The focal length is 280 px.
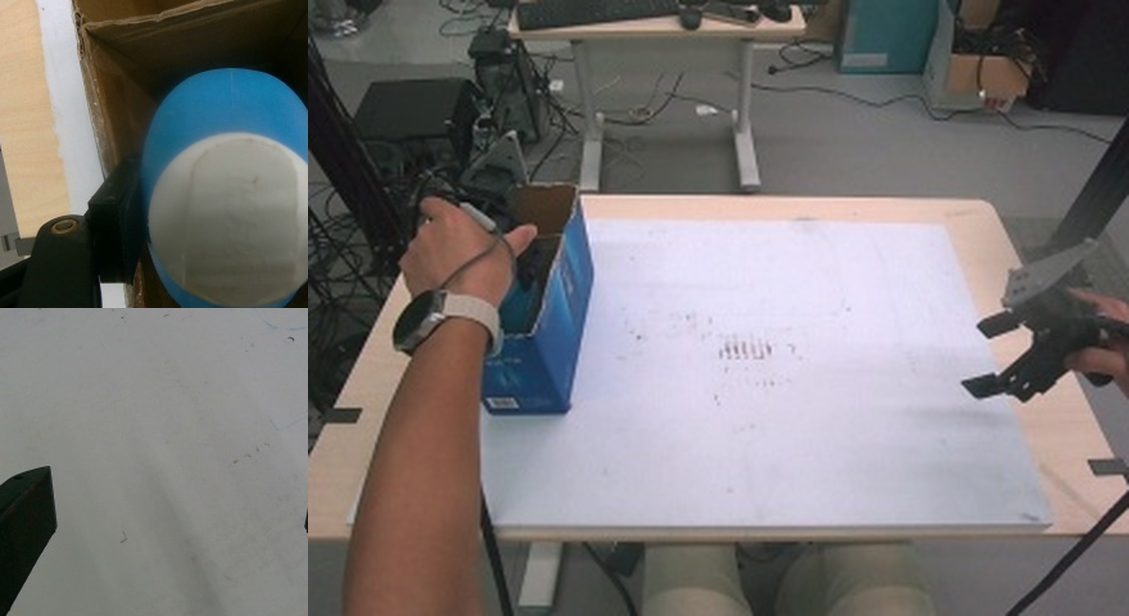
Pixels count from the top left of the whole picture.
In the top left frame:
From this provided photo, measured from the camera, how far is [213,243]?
2.40 inches

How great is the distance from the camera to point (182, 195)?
0.063m

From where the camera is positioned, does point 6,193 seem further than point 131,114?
Yes

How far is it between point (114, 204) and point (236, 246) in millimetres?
31

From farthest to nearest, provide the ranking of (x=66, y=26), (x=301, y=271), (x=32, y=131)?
(x=32, y=131) → (x=66, y=26) → (x=301, y=271)

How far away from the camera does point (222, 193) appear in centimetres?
6.0

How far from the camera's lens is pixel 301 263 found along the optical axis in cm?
5.8

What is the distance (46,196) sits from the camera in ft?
1.128

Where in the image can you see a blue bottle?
(231, 122)

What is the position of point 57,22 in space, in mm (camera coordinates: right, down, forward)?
(-96, -133, 298)

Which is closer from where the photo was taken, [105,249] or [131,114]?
[105,249]

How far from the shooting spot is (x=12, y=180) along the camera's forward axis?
358mm

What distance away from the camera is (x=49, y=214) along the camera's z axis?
1.140 feet

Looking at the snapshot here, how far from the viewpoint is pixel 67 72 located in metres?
0.300

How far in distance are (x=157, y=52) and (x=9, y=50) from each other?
25.0cm

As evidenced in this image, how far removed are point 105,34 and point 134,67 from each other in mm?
40

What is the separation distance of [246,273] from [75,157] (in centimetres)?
27.6

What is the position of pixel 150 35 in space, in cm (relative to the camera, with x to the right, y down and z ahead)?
(-0.1, -5.2, 12.4)
